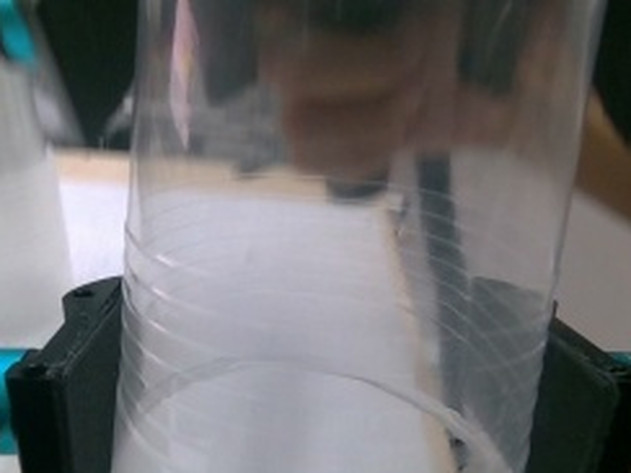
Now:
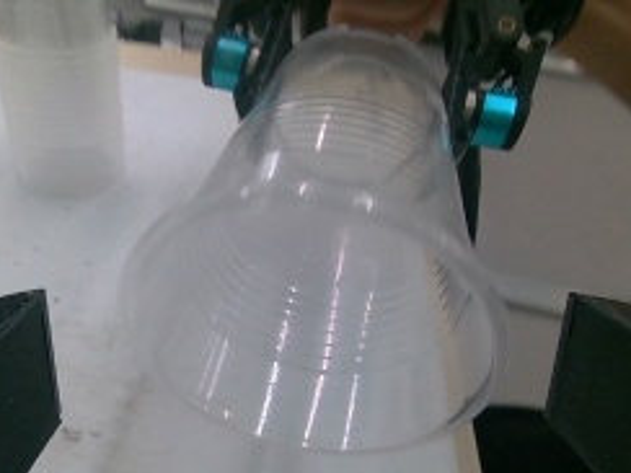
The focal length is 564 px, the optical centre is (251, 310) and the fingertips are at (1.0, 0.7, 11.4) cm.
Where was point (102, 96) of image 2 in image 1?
[41, 221]
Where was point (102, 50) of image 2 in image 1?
[37, 175]
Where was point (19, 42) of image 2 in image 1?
out of view
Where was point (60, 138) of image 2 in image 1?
out of view
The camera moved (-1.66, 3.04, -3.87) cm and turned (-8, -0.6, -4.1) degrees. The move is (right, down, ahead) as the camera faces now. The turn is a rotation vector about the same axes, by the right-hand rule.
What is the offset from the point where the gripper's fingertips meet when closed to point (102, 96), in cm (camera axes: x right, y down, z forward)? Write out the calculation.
Same point in image 1: (41, 221)
Lens distortion: small
Without the rotation = (41, 221) rotated by (8, 0.6, 4.1) degrees = (51, 123)
Shift in x = 51 − 102 = -51 px
Pixels from centre = 51 − 251 = -200 px
Depth = (focal length × move right − pixels from centre × move ahead) ÷ shift = (564 × (-1.66) − (-200) × (-3.87)) ÷ (-51) = (-936.24 − 774) ÷ (-51) = -1710.24 ÷ (-51) = 33.5 cm
Right of the camera = (x − centre x) × depth ÷ focal length = (102 − 251) × 33.5 ÷ 564 = -8.9 cm
Down from the camera = (y − centre y) × depth ÷ focal length = (96 − 310) × 33.5 ÷ 564 = -12.7 cm
Offset = (right, down, depth) − fingertips = (-8.9, -12.7, 33.5) − (1.0, 0.7, 11.4) = (-9.9, -13.4, 22.1) cm
Is that point where the fingertips would close? no
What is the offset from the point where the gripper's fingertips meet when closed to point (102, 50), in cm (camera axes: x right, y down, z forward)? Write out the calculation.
Same point in image 1: (37, 175)
Lens distortion: small
Without the rotation = (37, 175) rotated by (8, 0.6, 4.1) degrees = (47, 73)
Shift in x = 47 − 102 = -55 px
Pixels from centre = 47 − 251 = -204 px
Depth = (focal length × move right − pixels from centre × move ahead) ÷ shift = (564 × (-1.66) − (-204) × (-3.87)) ÷ (-55) = (-936.24 − 789.48) ÷ (-55) = -1725.72 ÷ (-55) = 31.4 cm
Right of the camera ≈ -8.3 cm
Down from the camera ≈ -14.6 cm
Offset = (right, down, depth) − fingertips = (-8.3, -14.6, 31.4) − (1.0, 0.7, 11.4) = (-9.3, -15.3, 20.0) cm
Is that point where the fingertips would close? no
